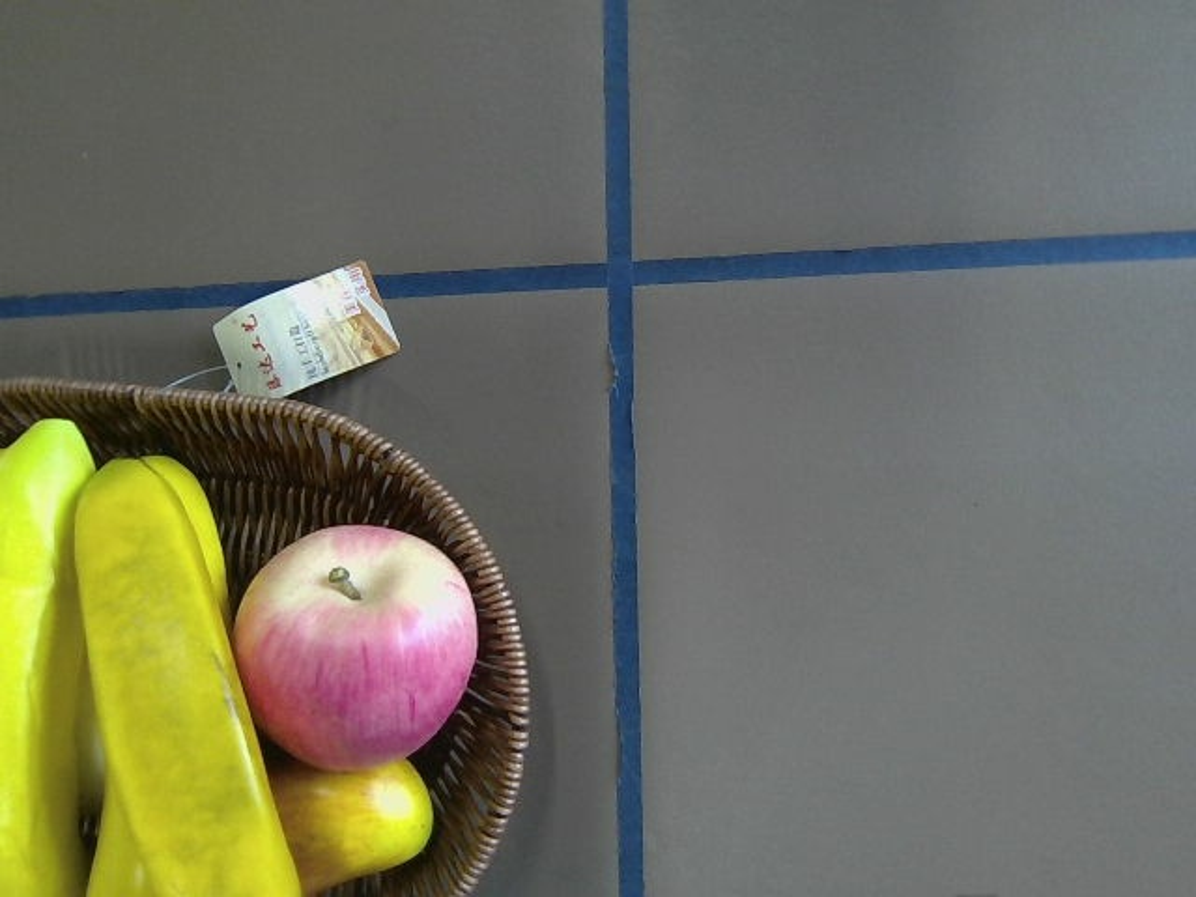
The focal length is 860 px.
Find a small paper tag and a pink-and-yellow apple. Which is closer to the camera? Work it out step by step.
Small paper tag: pixel (303, 333), depth ≈ 36.2 cm
Pink-and-yellow apple: pixel (355, 645), depth ≈ 27.6 cm
Compare the depths: 27.6 < 36.2
Closer: pink-and-yellow apple
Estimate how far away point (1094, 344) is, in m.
0.327
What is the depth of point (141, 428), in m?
0.348
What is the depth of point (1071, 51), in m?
0.328
